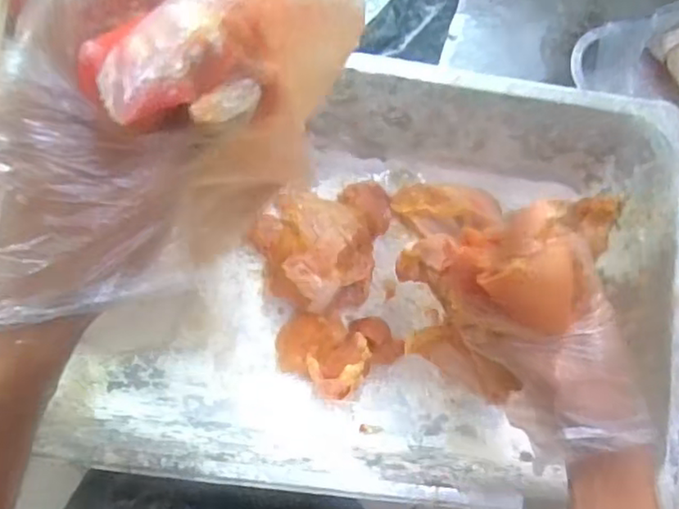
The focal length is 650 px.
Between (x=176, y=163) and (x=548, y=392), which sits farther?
(x=548, y=392)

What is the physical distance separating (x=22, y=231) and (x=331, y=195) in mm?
435

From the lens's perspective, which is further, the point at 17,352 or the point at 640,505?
the point at 640,505

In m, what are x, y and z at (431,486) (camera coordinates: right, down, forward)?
(0.065, 0.166, 0.454)

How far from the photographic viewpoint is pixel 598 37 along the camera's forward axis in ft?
2.101

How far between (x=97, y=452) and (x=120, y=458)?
0.054ft

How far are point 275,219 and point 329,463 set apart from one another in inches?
9.46

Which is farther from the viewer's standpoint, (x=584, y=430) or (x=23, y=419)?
(x=584, y=430)

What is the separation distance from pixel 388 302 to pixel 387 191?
0.357 feet

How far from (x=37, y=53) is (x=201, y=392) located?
0.423 metres

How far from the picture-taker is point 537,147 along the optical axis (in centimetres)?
58.9

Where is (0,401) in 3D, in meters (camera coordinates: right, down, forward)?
(-0.121, 0.053, 0.227)

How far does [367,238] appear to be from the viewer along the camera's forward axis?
0.609 metres

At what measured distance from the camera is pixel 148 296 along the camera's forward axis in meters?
0.240

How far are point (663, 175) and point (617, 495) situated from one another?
27.0cm

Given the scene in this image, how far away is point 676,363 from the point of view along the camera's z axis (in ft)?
1.629

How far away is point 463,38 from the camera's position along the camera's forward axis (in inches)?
26.91

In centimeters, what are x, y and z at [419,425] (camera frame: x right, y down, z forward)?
(7.6, 16.3, 61.0)

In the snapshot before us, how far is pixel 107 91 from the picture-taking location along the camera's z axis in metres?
0.204

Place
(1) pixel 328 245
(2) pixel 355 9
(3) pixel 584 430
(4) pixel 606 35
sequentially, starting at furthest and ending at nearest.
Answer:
(4) pixel 606 35 → (1) pixel 328 245 → (3) pixel 584 430 → (2) pixel 355 9

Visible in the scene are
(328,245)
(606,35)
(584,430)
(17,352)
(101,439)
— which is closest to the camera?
(17,352)

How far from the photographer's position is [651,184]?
21.79 inches

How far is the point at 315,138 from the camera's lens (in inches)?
24.57
